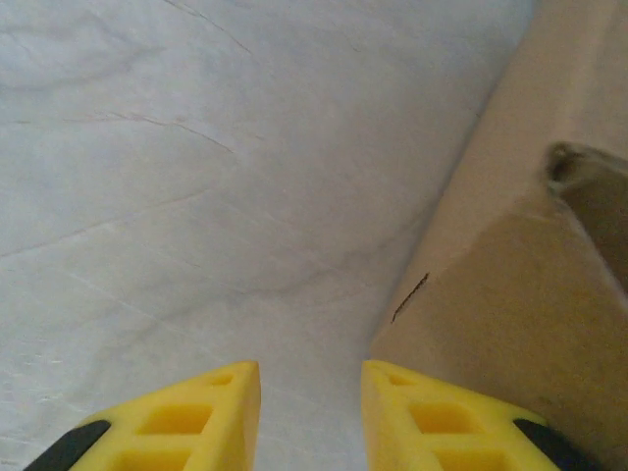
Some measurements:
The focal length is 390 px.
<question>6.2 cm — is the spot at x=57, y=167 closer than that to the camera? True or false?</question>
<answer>False.</answer>
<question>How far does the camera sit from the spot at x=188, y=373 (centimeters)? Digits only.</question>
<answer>15.0</answer>
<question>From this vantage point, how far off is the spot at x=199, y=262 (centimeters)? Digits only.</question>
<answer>16.0</answer>
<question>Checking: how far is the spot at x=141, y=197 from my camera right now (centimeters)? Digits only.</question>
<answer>15.7</answer>
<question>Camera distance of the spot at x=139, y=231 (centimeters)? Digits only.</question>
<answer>15.4</answer>
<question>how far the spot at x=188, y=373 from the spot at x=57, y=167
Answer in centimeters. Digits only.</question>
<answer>9.5</answer>
